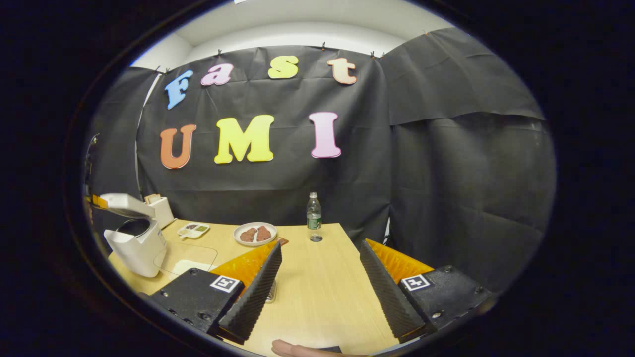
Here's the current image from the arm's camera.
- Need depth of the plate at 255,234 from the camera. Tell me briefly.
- It's 0.651 meters away.
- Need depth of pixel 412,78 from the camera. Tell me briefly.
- It's 0.612 meters away.
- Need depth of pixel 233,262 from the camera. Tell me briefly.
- It's 0.096 meters away.
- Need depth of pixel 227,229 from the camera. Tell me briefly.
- It's 0.688 meters away.
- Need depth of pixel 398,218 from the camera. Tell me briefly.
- It's 0.862 meters away.
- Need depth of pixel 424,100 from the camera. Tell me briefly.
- It's 0.590 meters away.
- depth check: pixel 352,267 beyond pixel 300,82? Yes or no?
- No
